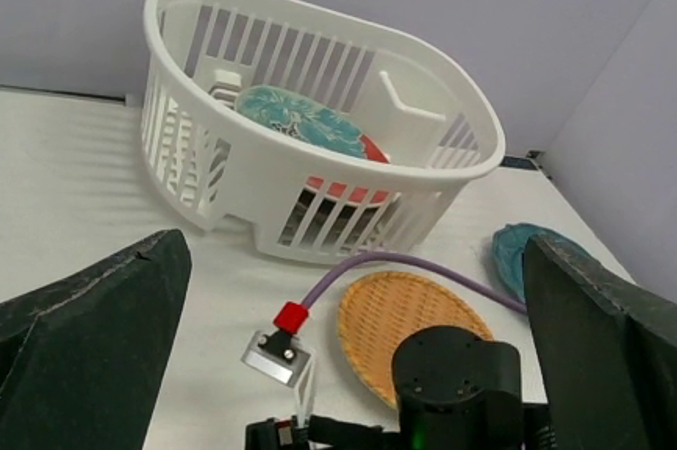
Query: Can the hand, opened 10 cm, get around the white plastic bin?
Result: No
Query: What distance separates the white plastic bin from the camera in cm? Leave out the unit.
Result: 75.5
Query: How far back from the lens is the plate at (508,241) in cm? Leave out the unit.
Result: 80.8
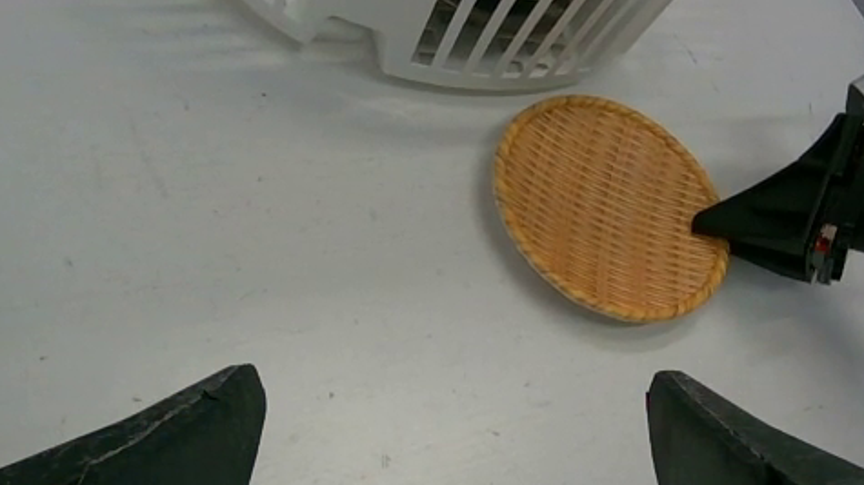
Query: Can the hand, opened 30 cm, get around the orange woven plate?
Result: Yes
Query: What distance separates the orange woven plate from the camera in cm? Leave out the unit.
Result: 50.4
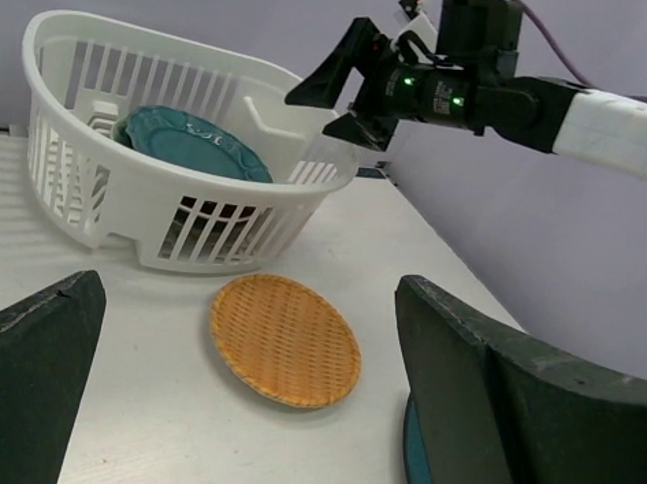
Query: What distance separates the orange woven plate from the camera in cm? Leave out the unit.
Result: 60.3
